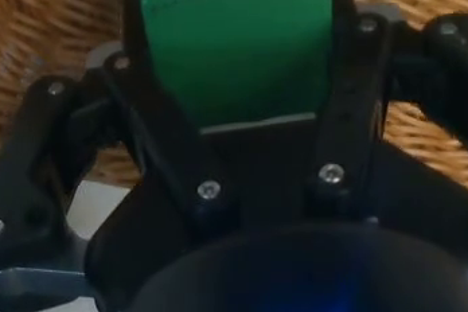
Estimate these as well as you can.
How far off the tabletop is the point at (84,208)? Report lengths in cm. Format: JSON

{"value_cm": 0.0}

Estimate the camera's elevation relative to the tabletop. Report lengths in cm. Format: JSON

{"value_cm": 29.9}

